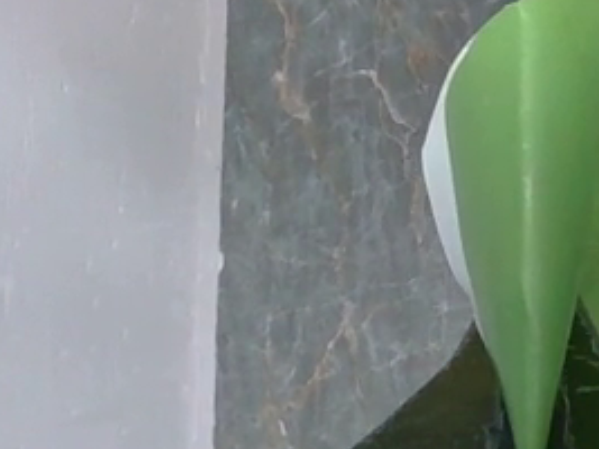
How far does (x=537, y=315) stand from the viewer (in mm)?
97

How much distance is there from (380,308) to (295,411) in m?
0.083

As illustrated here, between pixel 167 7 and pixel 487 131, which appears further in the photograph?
pixel 167 7

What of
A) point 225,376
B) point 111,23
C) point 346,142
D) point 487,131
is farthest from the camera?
point 225,376

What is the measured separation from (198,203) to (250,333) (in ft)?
0.259

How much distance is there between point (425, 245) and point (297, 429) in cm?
13.1

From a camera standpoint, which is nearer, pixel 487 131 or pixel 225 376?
pixel 487 131

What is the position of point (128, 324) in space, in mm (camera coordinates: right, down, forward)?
(-85, 52, 554)

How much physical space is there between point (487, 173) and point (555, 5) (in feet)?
0.070

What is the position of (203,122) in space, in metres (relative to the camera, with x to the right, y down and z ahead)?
(-0.050, -0.057, 0.568)

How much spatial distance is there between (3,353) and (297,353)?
0.137 metres

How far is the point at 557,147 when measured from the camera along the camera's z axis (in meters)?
0.103

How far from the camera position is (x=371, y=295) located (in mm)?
489

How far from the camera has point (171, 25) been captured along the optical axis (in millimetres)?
553

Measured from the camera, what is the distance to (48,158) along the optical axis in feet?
1.698

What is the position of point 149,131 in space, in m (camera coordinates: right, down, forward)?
(-0.076, -0.050, 0.551)

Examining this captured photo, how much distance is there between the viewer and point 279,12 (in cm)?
53.2

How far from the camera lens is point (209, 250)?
572mm

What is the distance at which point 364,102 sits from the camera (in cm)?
48.9

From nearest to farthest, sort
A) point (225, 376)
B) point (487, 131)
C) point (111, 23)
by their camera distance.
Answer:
1. point (487, 131)
2. point (111, 23)
3. point (225, 376)

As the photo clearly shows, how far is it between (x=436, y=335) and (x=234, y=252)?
145mm

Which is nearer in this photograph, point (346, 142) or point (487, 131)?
point (487, 131)

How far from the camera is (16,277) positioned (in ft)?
1.684
